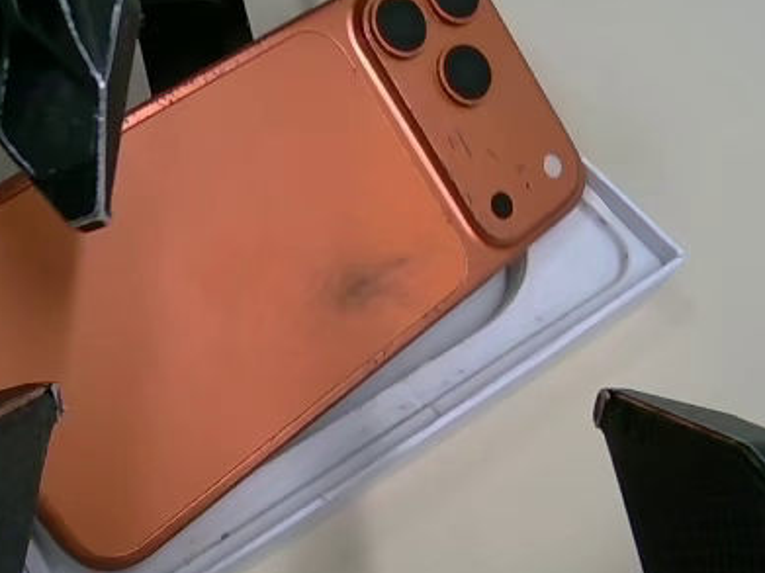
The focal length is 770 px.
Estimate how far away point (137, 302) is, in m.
0.157
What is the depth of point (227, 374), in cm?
16.5
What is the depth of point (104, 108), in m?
0.104
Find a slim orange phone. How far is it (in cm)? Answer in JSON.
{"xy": [315, 196], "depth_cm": 17.7}
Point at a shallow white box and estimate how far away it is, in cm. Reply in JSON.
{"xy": [603, 255], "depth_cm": 20.4}
